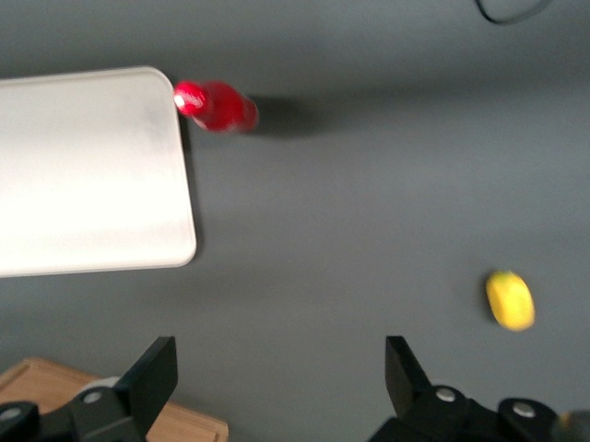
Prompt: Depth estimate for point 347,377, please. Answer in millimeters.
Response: 540

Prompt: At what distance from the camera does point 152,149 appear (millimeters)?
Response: 480

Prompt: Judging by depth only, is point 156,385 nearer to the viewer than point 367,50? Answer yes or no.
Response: yes

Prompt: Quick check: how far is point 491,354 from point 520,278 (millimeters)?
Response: 129

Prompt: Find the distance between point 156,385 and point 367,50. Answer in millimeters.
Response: 441

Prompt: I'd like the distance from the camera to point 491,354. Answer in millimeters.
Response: 523

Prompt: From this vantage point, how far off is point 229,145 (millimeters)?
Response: 474

